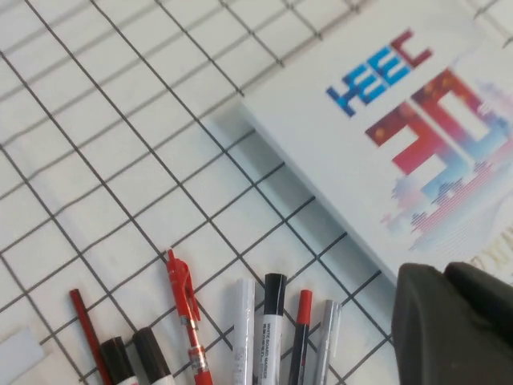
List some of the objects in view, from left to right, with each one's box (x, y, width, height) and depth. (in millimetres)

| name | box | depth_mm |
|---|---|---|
| dark red pencil | [70, 289, 42, 96] | 354 |
| whiteboard marker | [100, 337, 39, 48] | 341 |
| whiteboard marker | [132, 327, 44, 58] | 339 |
| red pen | [167, 249, 46, 136] | 365 |
| white marker | [233, 278, 22, 107] | 359 |
| whiteboard marker | [258, 274, 29, 111] | 360 |
| silver pen | [313, 300, 28, 85] | 354 |

